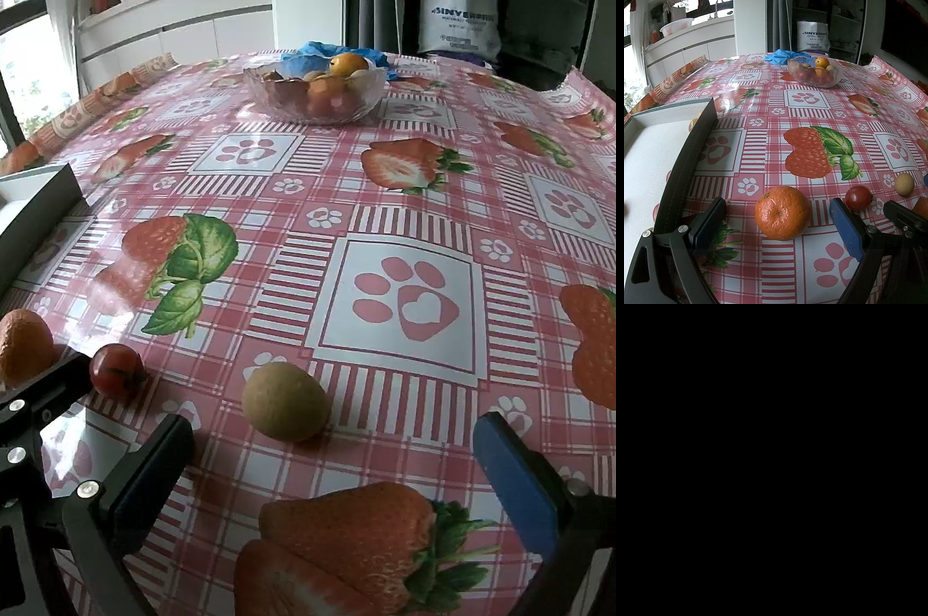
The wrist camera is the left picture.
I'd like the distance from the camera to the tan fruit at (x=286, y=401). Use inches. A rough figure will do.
Approx. 4 inches
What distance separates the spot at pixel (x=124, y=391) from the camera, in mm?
Approx. 113 millimeters
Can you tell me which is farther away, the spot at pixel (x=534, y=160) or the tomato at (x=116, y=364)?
The spot at pixel (x=534, y=160)
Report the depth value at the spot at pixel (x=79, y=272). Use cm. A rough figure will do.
Approx. 18 centimeters
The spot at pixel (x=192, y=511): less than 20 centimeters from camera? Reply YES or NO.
YES
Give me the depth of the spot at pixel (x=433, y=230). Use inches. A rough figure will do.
Approx. 7 inches
